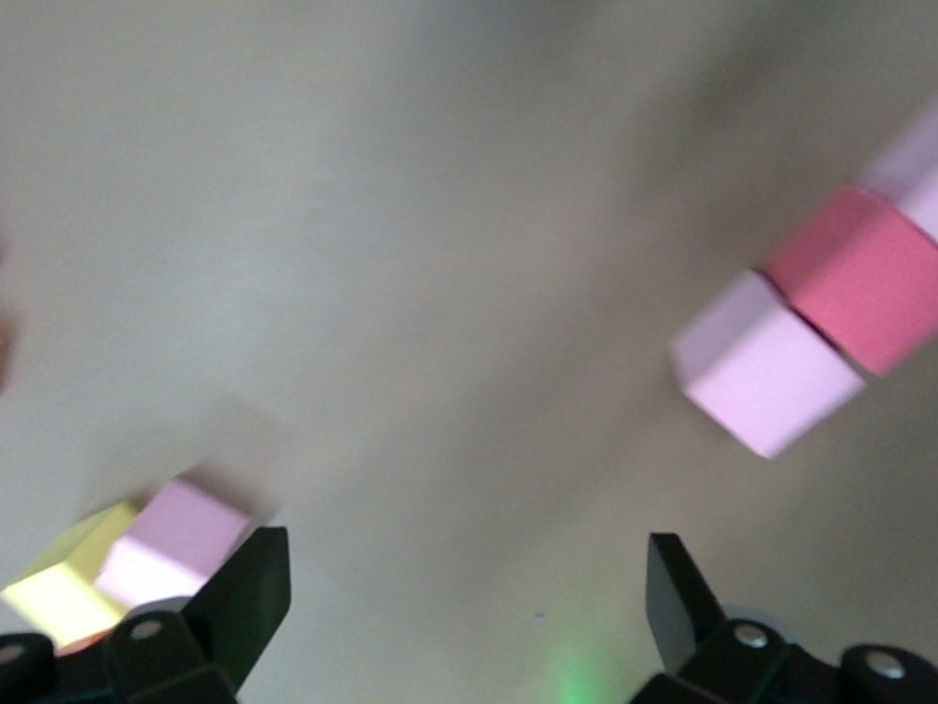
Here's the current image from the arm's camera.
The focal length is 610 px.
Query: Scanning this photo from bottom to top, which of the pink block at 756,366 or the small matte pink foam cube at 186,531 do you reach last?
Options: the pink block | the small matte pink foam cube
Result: the pink block
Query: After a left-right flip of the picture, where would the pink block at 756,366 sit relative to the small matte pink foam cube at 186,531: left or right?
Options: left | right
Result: left
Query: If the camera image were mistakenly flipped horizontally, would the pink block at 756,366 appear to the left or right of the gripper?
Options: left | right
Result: left
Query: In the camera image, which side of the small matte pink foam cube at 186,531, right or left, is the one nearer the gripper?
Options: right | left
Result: right
